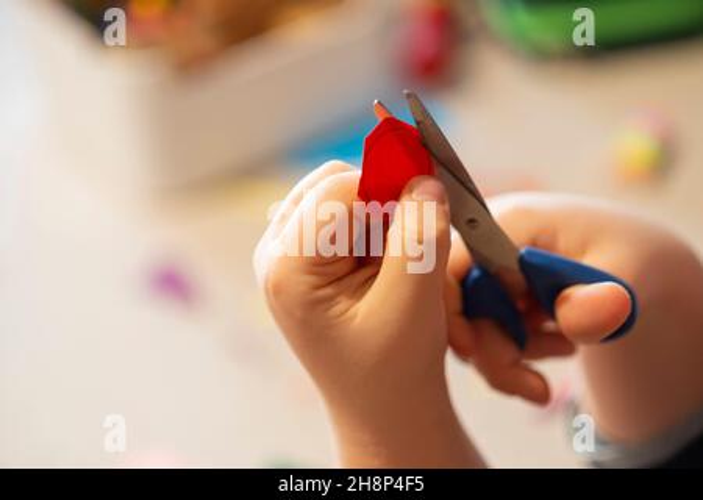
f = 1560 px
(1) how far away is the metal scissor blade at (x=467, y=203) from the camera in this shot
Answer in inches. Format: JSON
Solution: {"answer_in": 23.2}
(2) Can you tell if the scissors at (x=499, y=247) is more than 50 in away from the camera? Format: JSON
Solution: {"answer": false}
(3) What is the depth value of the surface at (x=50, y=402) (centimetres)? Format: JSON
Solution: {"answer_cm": 88.2}
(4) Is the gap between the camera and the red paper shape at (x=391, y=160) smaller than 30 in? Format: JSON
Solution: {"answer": true}
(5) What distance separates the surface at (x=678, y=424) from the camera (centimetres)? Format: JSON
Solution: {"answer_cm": 65.7}
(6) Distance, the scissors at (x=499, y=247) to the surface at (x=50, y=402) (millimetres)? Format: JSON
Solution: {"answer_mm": 364}
